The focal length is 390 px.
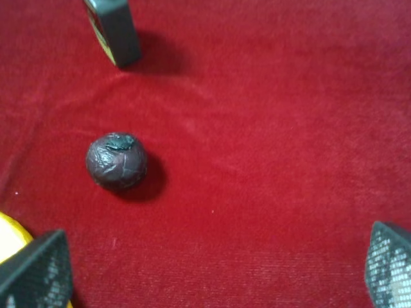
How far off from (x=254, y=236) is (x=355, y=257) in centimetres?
9.8

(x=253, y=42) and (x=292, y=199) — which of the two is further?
(x=253, y=42)

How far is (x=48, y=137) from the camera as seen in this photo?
0.430 meters

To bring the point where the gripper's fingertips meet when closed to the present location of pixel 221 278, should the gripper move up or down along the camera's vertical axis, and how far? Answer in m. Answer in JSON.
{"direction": "down", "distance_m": 0.086}

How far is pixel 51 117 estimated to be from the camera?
17.31 inches

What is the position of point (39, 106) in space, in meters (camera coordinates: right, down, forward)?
(-0.188, -0.057, 0.445)

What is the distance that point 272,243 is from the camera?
383 millimetres

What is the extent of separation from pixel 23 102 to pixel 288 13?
0.341m

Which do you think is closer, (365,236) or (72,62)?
(365,236)

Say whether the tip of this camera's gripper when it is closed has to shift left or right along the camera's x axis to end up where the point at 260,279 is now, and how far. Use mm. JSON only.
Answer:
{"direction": "right", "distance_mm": 49}

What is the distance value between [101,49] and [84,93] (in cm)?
6.4

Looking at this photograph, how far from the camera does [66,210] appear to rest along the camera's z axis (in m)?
0.398

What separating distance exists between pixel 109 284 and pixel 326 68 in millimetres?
339

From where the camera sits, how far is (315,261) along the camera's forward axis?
376 mm

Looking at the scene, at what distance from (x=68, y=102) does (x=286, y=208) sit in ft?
0.888

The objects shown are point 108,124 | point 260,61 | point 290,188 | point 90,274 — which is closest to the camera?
point 90,274

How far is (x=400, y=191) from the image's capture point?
40.3 centimetres

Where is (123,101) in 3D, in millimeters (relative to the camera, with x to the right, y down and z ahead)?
(-94, -63, 447)

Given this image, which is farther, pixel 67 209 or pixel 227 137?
pixel 227 137

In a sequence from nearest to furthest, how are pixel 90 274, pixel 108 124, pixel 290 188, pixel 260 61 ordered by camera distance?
pixel 90 274 → pixel 290 188 → pixel 108 124 → pixel 260 61

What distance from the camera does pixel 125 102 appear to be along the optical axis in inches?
17.59

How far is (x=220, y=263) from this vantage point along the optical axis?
0.376 metres

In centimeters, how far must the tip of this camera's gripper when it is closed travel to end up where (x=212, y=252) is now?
26.8

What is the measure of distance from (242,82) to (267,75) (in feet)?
0.103

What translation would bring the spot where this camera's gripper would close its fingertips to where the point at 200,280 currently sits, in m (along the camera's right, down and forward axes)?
(-0.008, 0.088, 0.250)

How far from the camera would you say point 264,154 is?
0.420m

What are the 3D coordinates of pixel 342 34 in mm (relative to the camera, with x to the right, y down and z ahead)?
(171, -151, 484)
